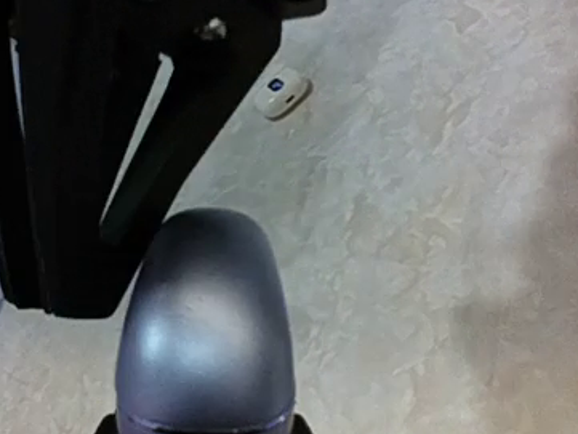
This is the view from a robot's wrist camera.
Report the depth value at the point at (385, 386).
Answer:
30.0 centimetres
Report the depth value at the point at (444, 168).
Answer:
36.6 centimetres
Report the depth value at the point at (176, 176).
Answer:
11.2 centimetres
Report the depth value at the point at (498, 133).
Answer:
35.7 centimetres
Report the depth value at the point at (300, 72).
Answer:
49.0 centimetres
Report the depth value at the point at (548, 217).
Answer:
30.2 centimetres
